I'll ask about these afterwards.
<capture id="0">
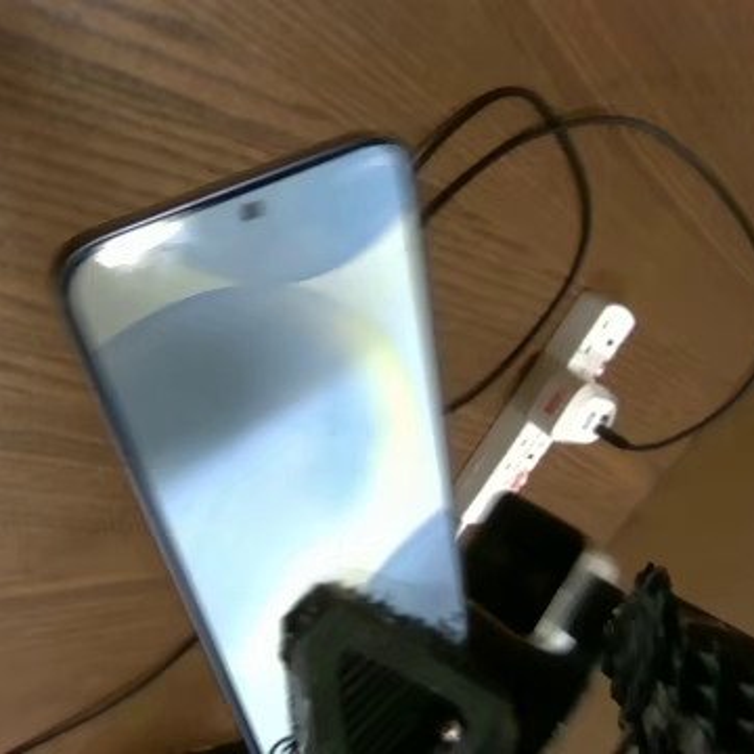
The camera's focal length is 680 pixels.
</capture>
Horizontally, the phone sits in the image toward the left.
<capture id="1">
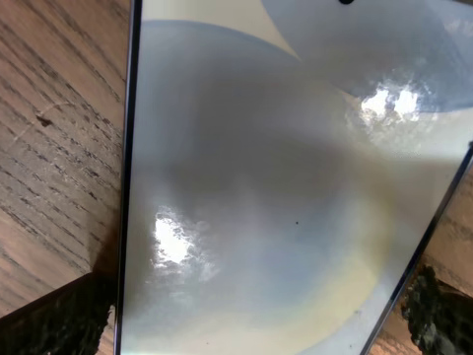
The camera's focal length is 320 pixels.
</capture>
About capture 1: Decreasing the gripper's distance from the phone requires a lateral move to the right.
